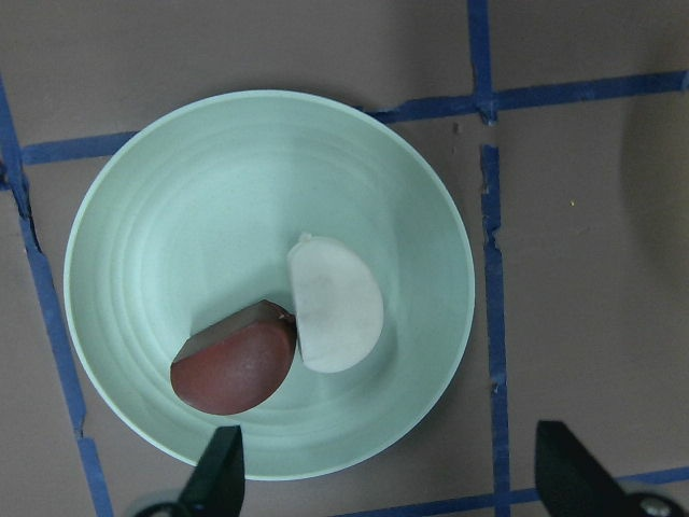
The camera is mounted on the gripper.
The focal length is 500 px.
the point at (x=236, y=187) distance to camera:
25 centimeters
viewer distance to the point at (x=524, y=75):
25 centimeters
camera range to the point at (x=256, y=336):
23 centimeters
